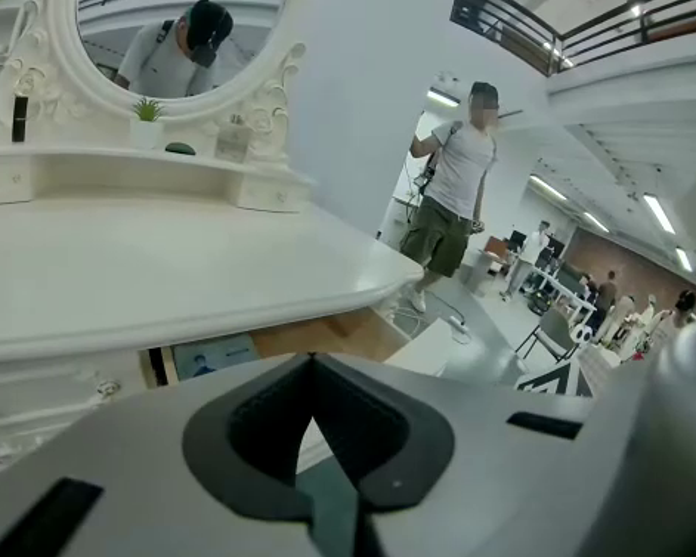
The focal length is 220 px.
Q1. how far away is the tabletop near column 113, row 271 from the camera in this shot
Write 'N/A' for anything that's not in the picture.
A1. approximately 15.0 centimetres

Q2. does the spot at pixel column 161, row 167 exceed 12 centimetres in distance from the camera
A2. yes

